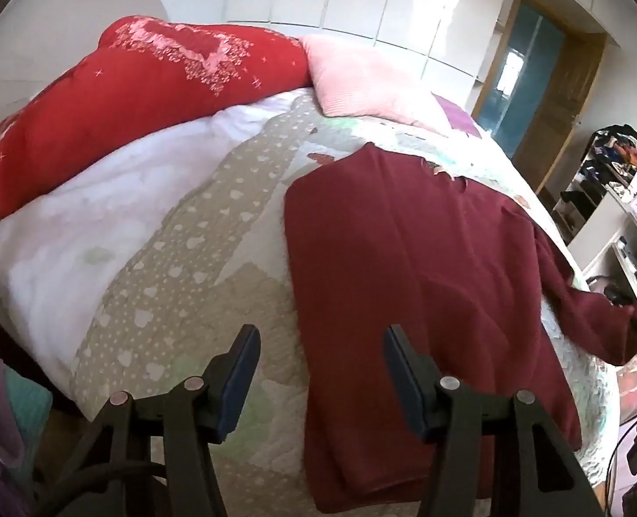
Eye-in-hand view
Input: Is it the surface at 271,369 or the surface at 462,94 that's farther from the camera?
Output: the surface at 462,94
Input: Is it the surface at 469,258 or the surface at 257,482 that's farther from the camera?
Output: the surface at 469,258
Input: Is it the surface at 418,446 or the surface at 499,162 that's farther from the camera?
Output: the surface at 499,162
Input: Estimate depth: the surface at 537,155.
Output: 76.9 in
